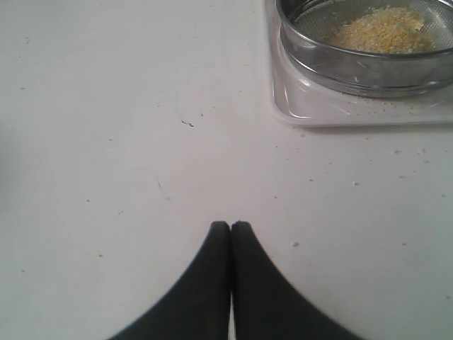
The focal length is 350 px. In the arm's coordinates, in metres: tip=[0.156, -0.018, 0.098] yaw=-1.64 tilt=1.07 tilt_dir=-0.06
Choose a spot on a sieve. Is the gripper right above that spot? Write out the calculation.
Sieve: pixel (354, 72)
Spot straight below the gripper: (230, 331)
Gap right in the picture ≈ 0.109 m
Gap up in the picture ≈ 0.194 m
Picture right, in the arm's axes = (cos(yaw), sin(yaw)) = (cos(-1.64), sin(-1.64)) = (-0.069, -0.998)
Picture up, in the arm's axes = (-sin(yaw), cos(yaw)) = (0.998, -0.069)
Move = gap right * picture right + gap up * picture up = 0.109 * (-0.069, -0.998) + 0.194 * (0.998, -0.069) = (0.186, -0.122) m
Target = tip + move = (0.156, -0.018) + (0.186, -0.122) = (0.342, -0.140) m
Distance to move = sqrt(0.186^2 + (-0.122)^2) = 0.222 m
Lined up (within 0.02 m)? 0.222 >= 0.02, so no
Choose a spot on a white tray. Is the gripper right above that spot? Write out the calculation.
White tray: pixel (307, 104)
Spot straight below the gripper: (230, 331)
Gap right in the picture ≈ 0.073 m
Gap up in the picture ≈ 0.191 m
Picture right, in the arm's axes = (cos(yaw), sin(yaw)) = (cos(-1.64), sin(-1.64)) = (-0.069, -0.998)
Picture up, in the arm's axes = (-sin(yaw), cos(yaw)) = (0.998, -0.069)
Move = gap right * picture right + gap up * picture up = 0.073 * (-0.069, -0.998) + 0.191 * (0.998, -0.069) = (0.186, -0.086) m
Target = tip + move = (0.156, -0.018) + (0.186, -0.086) = (0.342, -0.104) m
Distance to move = sqrt(0.186^2 + (-0.086)^2) = 0.205 m
Lined up (within 0.02 m)? 0.205 >= 0.02, so no
